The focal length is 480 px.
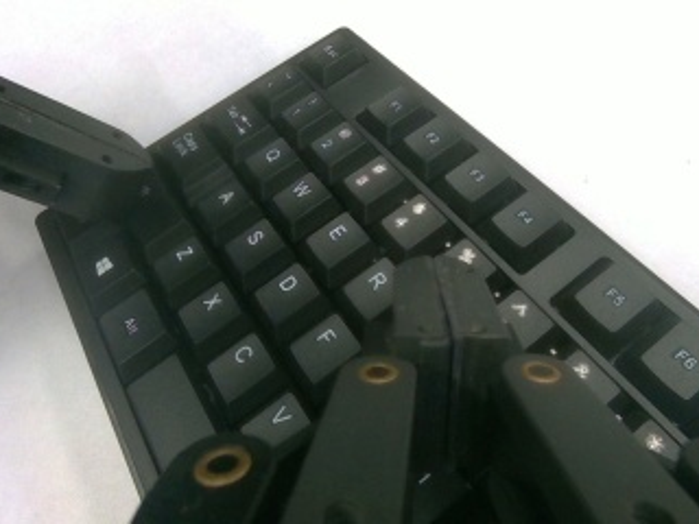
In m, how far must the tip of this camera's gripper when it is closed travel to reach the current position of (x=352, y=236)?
0.028

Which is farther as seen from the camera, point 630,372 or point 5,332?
point 5,332

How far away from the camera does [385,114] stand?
0.147 meters

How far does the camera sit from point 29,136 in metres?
0.129

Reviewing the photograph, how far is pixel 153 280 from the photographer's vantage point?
0.141 meters

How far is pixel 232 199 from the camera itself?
5.69 inches

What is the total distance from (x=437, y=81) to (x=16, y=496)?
0.187m

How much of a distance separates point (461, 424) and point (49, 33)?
10.93 inches

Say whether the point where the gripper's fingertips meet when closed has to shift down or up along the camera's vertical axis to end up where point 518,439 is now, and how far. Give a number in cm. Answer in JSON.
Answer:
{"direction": "down", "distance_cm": 1.7}

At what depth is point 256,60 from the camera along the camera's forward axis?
209 millimetres

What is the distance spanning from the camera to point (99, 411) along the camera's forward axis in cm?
14.2

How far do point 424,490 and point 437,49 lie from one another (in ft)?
0.555

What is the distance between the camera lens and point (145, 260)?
0.144 metres

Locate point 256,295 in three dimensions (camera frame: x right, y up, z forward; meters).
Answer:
(-0.024, -0.009, 0.126)

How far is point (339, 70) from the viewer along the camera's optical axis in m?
0.165

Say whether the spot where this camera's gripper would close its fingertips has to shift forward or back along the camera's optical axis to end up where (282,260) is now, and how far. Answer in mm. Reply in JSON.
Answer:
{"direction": "forward", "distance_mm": 19}

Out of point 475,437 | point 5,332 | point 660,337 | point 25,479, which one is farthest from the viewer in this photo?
point 5,332

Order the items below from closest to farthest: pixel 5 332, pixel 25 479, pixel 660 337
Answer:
1. pixel 660 337
2. pixel 25 479
3. pixel 5 332

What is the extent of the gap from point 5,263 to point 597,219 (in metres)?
0.200

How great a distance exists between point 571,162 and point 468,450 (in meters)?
0.113

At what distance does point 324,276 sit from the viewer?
4.98 inches

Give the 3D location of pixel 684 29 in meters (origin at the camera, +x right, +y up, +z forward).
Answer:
(0.130, 0.090, 0.172)

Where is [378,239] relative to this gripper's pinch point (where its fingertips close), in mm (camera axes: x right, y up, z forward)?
(-10, 13, 18)

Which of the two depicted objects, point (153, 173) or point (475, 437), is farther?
point (153, 173)

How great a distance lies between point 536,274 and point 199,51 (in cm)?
18.3

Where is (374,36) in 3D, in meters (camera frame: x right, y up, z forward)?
(0.011, 0.097, 0.203)

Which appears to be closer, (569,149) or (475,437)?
(475,437)
